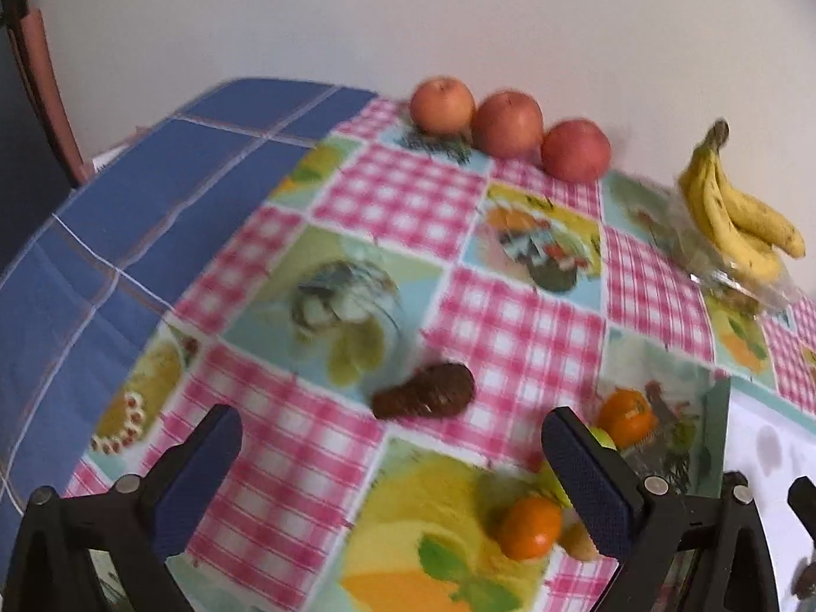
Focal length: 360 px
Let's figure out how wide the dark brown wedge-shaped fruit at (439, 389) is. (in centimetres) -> Approx. 2.5 cm.
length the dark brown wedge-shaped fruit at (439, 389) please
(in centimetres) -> Approx. 5.1 cm.
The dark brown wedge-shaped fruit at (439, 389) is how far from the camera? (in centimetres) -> Approx. 17.8 cm.
